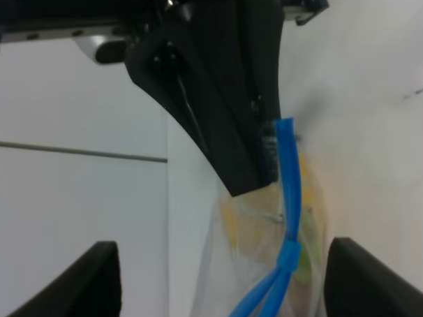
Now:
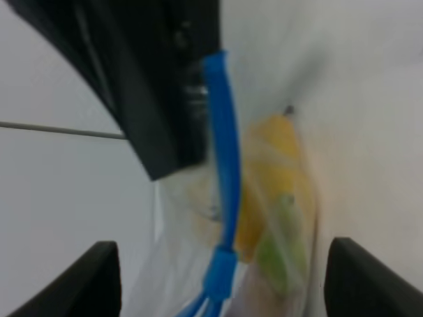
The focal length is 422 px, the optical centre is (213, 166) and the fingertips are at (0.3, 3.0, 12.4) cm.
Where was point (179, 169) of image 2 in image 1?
[256, 190]
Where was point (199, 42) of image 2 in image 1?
[269, 109]
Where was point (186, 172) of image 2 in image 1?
[259, 192]
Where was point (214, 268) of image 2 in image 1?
[285, 252]
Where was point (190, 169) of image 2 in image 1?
[263, 190]
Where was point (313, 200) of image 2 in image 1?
[325, 209]
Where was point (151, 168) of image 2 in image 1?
[232, 189]
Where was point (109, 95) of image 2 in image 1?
[202, 140]
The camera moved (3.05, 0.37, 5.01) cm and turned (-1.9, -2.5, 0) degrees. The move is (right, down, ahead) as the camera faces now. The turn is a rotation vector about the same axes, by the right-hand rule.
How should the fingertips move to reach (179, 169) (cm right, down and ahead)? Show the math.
Same point in image 1: (256, 190)
Lens distortion: small
With the camera's turn undone = (256, 190) rotated by (1.9, 2.5, 0) degrees = (275, 176)
Parallax in x = 275 − 179 = 96 px
Pixels from centre = 275 − 213 = 62 px
Depth = (focal length × move right − pixels from centre × move ahead) / parallax = (422 × 3.05 − 62 × 5.01) / 96 = (1287.1 − 310.62) / 96 = 976.48 / 96 = 10.2 cm
Right of the camera = (x − centre x) × depth / focal length = (179 − 213) × 10.2 / 422 = -0.8 cm
Down from the camera = (y − centre y) × depth / focal length = (169 − 166) × 10.2 / 422 = 0.1 cm
From the fingertips = (right, down, depth) − fingertips = (-0.8, 0.1, 10.2) − (0.3, 3.0, 12.4) = (-1.1, -2.9, -2.2) cm
Would the fingertips close on that exact spot? no
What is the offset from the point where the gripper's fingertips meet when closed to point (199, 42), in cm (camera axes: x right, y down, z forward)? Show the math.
Same point in image 1: (269, 109)
Lens distortion: small
With the camera's turn undone = (269, 109) rotated by (1.9, 2.5, 0) degrees = (288, 94)
Parallax in x = 288 − 199 = 89 px
Pixels from centre = 288 − 213 = 75 px
Depth = (focal length × move right − pixels from centre × move ahead) / parallax = (422 × 3.05 − 75 × 5.01) / 89 = (1287.1 − 375.75) / 89 = 911.35 / 89 = 10.2 cm
Right of the camera = (x − centre x) × depth / focal length = (199 − 213) × 10.2 / 422 = -0.3 cm
Down from the camera = (y − centre y) × depth / focal length = (42 − 166) × 10.2 / 422 = -3.0 cm
From the fingertips = (right, down, depth) − fingertips = (-0.3, -3.0, 10.2) − (0.3, 3.0, 12.4) = (-0.6, -6.0, -2.2) cm
Would the fingertips close on that exact spot? no
